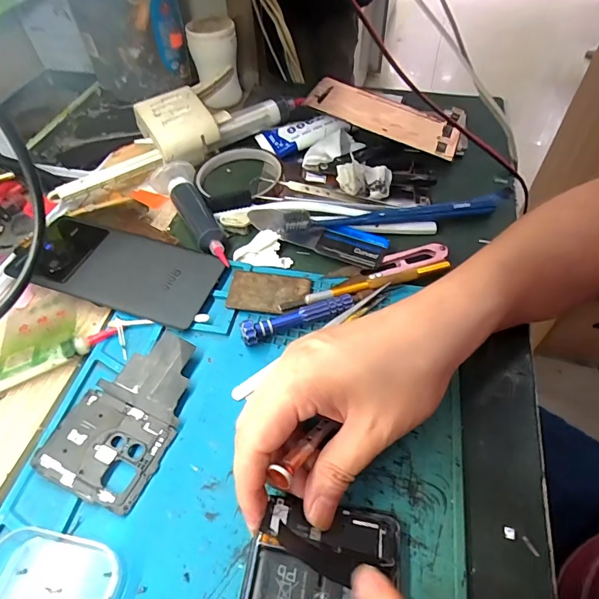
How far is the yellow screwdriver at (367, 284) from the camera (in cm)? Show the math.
Edge pixels: (304, 302), (450, 265)
Actual size parallel to the image plane ≈ 11.4 cm
Size in pixels = sqrt((450 - 304)^2 + (302 - 265)^2) = 151 px
Focal length ≈ 420 px
Distance = focal length * actual size / size in pixels = 420 * 11.4 / 151 = 31.7 cm
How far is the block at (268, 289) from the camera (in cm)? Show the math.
Edge pixels: (231, 283), (309, 293)
Actual size parallel to the image plane ≈ 6.0 cm
Size in pixels = sqrt((309 - 231)^2 + (293 - 283)^2) = 79 px
Distance = focal length * actual size / size in pixels = 420 * 6.0 / 79 = 31.9 cm
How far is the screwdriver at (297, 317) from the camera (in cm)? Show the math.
Edge pixels: (241, 336), (354, 297)
Actual size parallel to the image plane ≈ 8.4 cm
Size in pixels = sqrt((354 - 241)^2 + (336 - 297)^2) = 120 px
Distance = focal length * actual size / size in pixels = 420 * 8.4 / 120 = 29.4 cm
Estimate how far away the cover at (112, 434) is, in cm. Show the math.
Edge pixels: (178, 336), (75, 494)
Actual size parallel to the image plane ≈ 11.8 cm
Size in pixels = sqrt((178 - 75)^2 + (494 - 336)^2) = 189 px
Distance = focal length * actual size / size in pixels = 420 * 11.8 / 189 = 26.2 cm
